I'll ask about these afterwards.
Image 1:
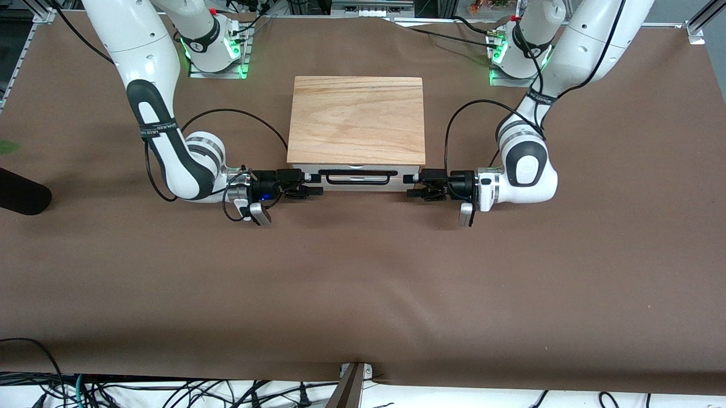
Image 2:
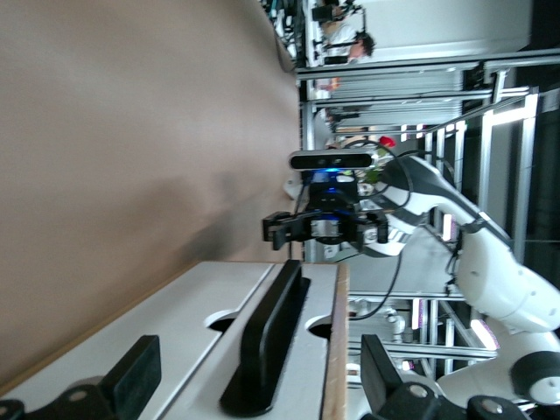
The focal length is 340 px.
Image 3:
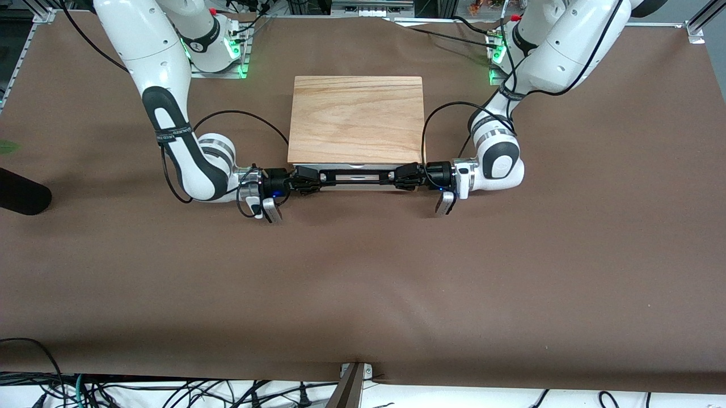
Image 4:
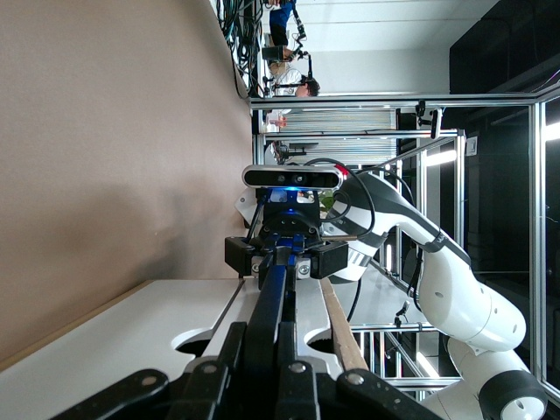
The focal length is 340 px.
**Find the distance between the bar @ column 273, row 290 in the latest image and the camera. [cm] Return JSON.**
{"value_cm": 18.3}

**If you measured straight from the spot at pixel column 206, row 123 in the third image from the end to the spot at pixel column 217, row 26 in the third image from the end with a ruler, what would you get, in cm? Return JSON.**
{"value_cm": 18.0}

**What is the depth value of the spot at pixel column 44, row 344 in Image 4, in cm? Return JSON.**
{"value_cm": 23.1}

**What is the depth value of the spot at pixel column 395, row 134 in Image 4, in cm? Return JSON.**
{"value_cm": 196.8}

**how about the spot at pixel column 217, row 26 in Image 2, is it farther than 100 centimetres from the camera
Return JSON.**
{"value": false}

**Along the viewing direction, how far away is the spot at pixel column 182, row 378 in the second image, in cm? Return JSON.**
{"value_cm": 21.2}

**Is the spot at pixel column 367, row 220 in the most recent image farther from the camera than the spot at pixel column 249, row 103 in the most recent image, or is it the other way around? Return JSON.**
{"value": "spot at pixel column 249, row 103 in the most recent image"}

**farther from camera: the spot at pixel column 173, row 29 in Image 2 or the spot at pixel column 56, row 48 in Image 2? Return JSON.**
{"value": "spot at pixel column 173, row 29 in Image 2"}

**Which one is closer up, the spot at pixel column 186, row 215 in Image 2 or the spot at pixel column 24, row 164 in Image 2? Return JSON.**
{"value": "spot at pixel column 24, row 164 in Image 2"}

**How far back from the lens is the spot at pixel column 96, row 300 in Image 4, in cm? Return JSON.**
{"value_cm": 30.6}

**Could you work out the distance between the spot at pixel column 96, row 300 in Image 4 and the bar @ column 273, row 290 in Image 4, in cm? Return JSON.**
{"value_cm": 20.8}

